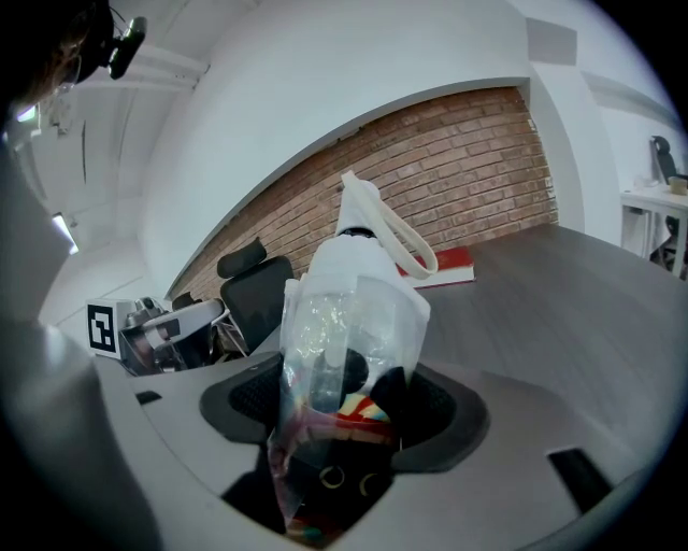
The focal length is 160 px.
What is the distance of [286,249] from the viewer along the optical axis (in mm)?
1057

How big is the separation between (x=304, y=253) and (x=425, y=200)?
0.751 metres

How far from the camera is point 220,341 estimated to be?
1.403 metres

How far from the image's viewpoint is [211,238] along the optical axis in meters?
1.204

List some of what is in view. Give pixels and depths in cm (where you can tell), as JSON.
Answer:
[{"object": "folded umbrella", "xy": [346, 307]}, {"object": "red book", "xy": [450, 266], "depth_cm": 40.9}]

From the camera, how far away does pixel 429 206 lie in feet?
2.268

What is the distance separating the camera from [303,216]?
92.7 cm

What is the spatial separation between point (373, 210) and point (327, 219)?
83.4 centimetres

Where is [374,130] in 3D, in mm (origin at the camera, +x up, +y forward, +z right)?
(692, 631, 155)

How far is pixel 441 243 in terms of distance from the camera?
736 millimetres

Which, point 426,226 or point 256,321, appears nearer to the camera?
point 426,226

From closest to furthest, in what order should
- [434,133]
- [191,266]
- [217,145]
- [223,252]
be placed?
[434,133]
[217,145]
[223,252]
[191,266]

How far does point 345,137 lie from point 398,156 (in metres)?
0.284

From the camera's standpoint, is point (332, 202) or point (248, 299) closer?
point (332, 202)

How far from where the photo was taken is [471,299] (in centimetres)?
32.5

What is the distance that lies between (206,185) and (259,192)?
523 millimetres

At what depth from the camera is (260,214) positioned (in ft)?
3.352

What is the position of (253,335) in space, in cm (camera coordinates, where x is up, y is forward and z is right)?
(-39.8, 92.9, -57.4)
